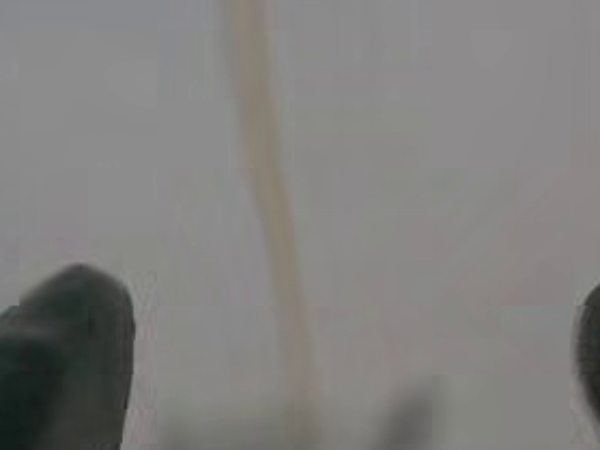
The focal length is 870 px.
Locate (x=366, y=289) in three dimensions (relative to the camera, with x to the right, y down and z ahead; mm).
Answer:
(14, 14, 187)

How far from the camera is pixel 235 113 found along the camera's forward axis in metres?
0.169

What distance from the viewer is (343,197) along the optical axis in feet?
0.566

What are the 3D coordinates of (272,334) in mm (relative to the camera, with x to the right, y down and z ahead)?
(-7, 27, 213)

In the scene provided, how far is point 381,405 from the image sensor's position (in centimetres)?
21.6

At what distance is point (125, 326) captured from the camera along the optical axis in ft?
0.320

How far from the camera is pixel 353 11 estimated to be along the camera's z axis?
0.143 metres

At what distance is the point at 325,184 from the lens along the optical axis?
172 mm

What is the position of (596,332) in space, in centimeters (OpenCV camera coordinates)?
(3.4, 1.3, 10.0)

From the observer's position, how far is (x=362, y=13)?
142 millimetres

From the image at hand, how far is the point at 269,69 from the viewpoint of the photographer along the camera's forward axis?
15.8 cm

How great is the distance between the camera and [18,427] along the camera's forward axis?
0.219 feet
